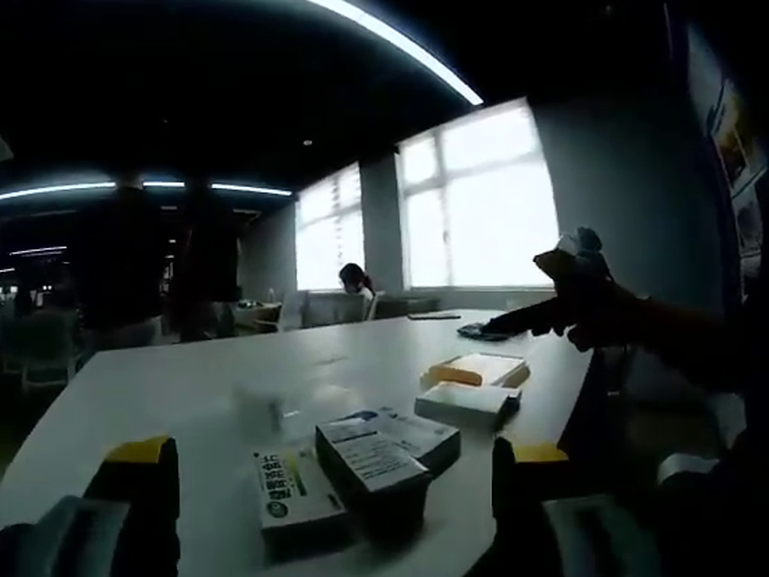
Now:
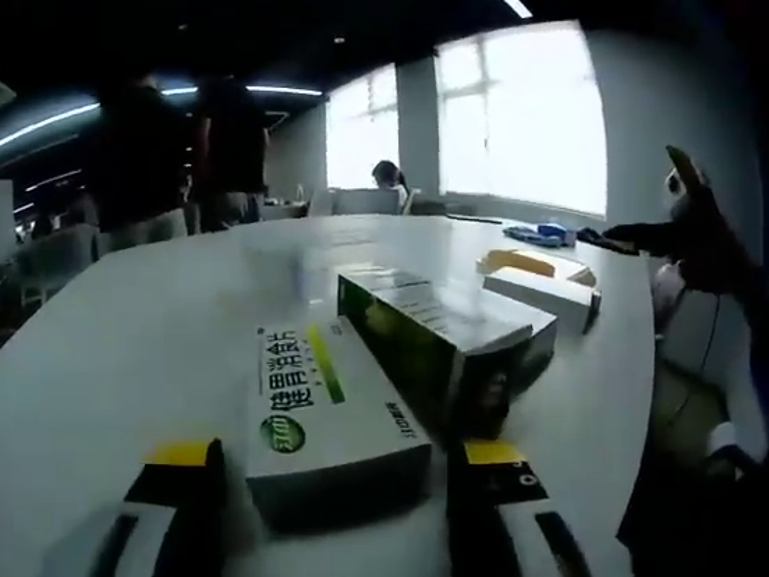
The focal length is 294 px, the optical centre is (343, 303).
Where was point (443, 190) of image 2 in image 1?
[407, 286]
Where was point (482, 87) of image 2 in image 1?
[441, 180]
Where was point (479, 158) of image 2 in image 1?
[440, 252]
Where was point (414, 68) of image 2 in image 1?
[376, 168]
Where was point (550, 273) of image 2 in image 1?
[478, 382]
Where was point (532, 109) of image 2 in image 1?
[487, 197]
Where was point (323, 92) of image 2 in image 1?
[293, 192]
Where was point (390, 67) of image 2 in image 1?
[355, 167]
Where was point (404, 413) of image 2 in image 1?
[337, 500]
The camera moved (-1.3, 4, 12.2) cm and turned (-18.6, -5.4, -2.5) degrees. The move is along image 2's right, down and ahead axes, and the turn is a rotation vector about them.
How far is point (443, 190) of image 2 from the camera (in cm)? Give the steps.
In image 1: (407, 286)
Lens distortion: too large to triangulate
Depth ≈ 300.0 cm
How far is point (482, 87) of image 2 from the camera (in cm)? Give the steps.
In image 1: (441, 180)
Lens distortion: too large to triangulate
Depth ≈ 211.7 cm
